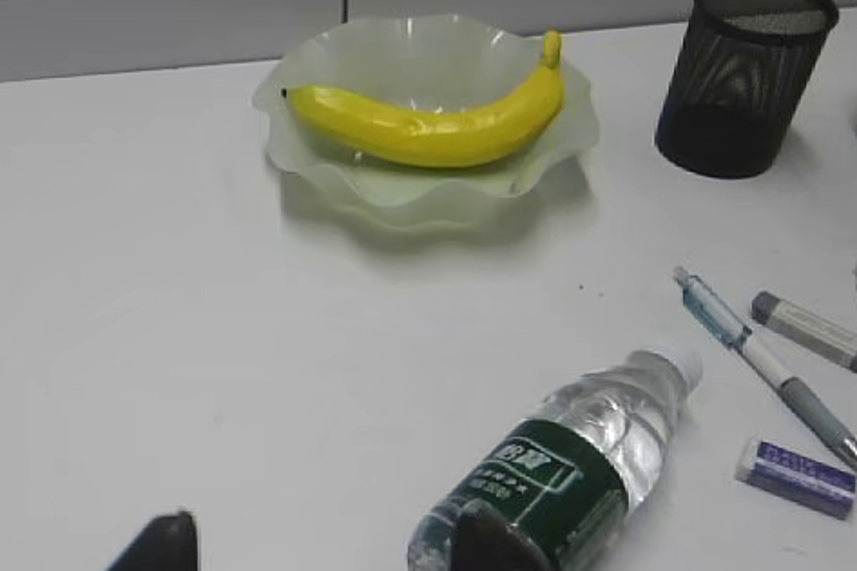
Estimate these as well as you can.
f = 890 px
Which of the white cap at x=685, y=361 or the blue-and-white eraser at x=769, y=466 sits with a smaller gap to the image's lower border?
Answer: the blue-and-white eraser
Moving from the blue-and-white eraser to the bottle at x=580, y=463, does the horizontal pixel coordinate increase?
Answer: no
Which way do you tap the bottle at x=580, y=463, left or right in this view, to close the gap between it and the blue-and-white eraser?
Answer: right
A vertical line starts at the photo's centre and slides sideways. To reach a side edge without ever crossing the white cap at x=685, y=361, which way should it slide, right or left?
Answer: left
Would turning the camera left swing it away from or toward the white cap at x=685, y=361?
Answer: away from
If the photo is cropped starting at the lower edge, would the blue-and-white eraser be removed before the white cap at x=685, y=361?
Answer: yes
